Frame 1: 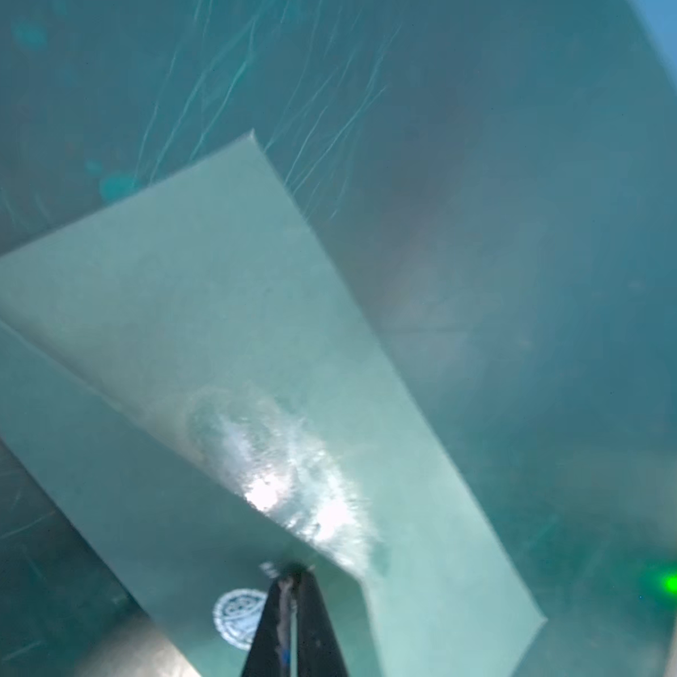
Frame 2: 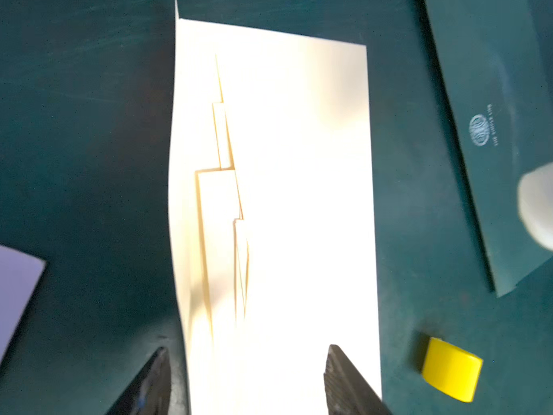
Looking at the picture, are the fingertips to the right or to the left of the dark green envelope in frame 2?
left
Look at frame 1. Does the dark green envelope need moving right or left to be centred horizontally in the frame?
right
